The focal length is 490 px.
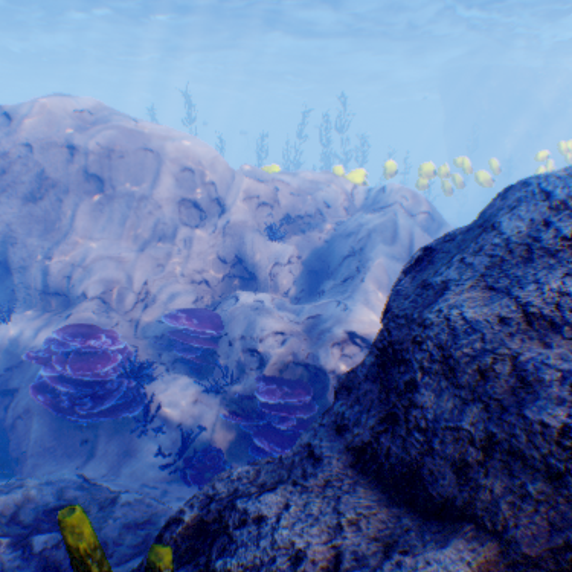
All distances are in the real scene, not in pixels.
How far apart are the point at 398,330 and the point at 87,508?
10.6 feet

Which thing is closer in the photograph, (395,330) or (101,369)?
(395,330)

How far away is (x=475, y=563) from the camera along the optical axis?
1.88m

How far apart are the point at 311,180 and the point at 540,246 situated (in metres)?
9.32

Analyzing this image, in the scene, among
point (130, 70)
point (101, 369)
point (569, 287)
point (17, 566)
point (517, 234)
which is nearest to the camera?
point (569, 287)

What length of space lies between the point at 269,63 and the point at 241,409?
135ft

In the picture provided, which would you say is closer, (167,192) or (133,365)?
(133,365)

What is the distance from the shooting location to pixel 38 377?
21.1 feet

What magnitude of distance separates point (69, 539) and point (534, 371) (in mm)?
1925

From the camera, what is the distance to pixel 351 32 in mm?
32079

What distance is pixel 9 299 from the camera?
9083 millimetres

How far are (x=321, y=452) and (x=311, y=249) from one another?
7.94 meters

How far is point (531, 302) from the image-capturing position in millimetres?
2172

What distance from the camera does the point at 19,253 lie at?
28.6 ft

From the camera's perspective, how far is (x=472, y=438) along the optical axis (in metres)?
2.04

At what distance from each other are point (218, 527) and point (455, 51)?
133 ft

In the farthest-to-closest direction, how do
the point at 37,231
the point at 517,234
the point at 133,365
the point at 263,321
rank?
the point at 37,231 > the point at 263,321 > the point at 133,365 > the point at 517,234

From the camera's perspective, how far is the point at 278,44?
117ft

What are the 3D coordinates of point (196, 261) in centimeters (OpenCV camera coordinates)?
(-170, -44, 892)

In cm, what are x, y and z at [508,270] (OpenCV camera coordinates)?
(99, -6, 232)

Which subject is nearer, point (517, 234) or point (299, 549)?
point (299, 549)

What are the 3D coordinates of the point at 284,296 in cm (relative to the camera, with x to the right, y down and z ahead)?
(-7, 22, 916)

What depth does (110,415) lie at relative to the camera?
19.0ft
